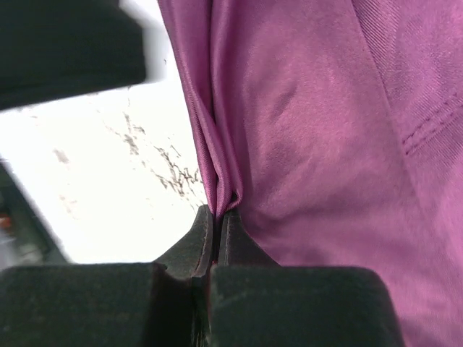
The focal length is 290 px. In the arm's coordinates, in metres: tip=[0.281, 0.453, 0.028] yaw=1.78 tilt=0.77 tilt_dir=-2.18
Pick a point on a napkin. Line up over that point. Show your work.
Napkin: pixel (325, 144)
Spot straight below the gripper: (230, 206)
Gap right in the image ≈ 0.049 m
Gap up in the image ≈ 0.041 m
Image right, in the arm's axes = (cos(yaw), sin(yaw)) = (cos(1.78), sin(1.78)) = (-0.208, 0.978)
Image up, in the arm's axes = (-sin(yaw), cos(yaw)) = (-0.978, -0.208)
Move = gap right × image right + gap up × image up = 0.049 × (-0.208, 0.978) + 0.041 × (-0.978, -0.208) = (-0.050, 0.039) m
Target = tip + move = (0.281, 0.453) + (-0.050, 0.039) = (0.231, 0.492) m
Length of the move = √((-0.050)² + 0.039²) = 0.063 m
Already lined up (within 0.02 m)? 0.063 ≥ 0.02, so no
